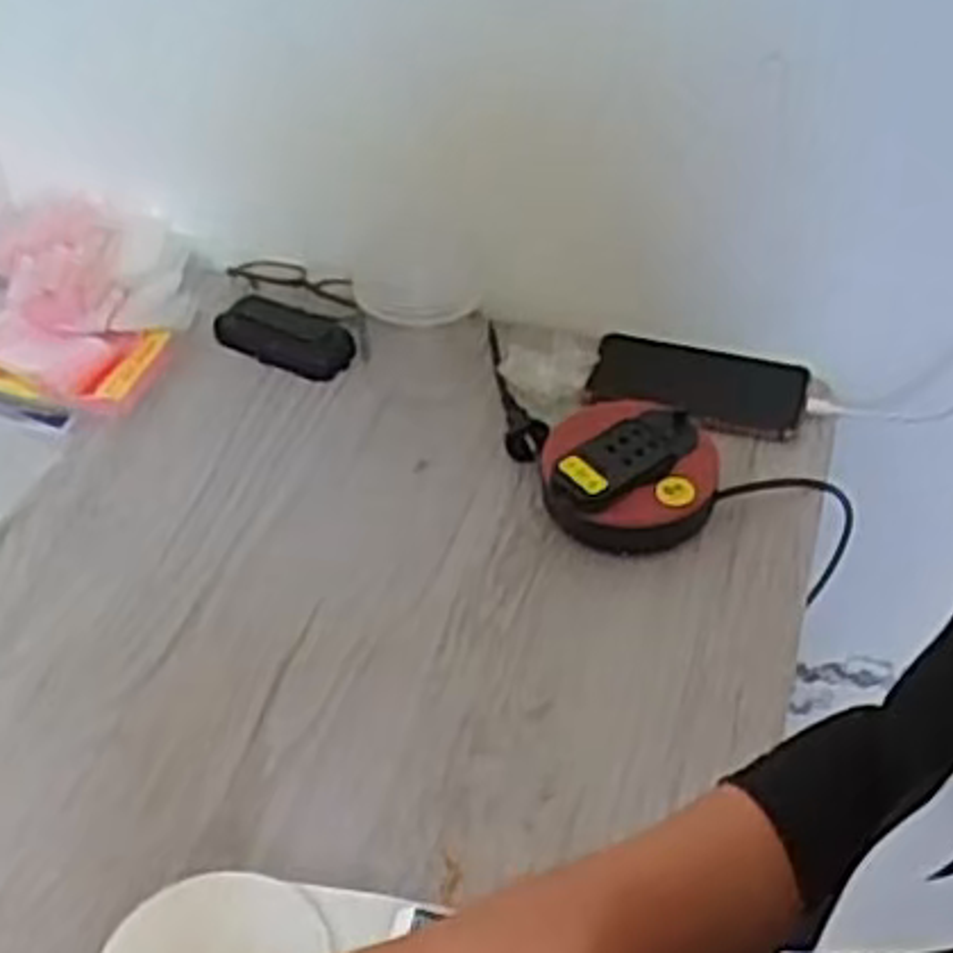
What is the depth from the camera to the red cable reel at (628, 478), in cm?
92.9
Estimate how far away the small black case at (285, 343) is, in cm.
104.2
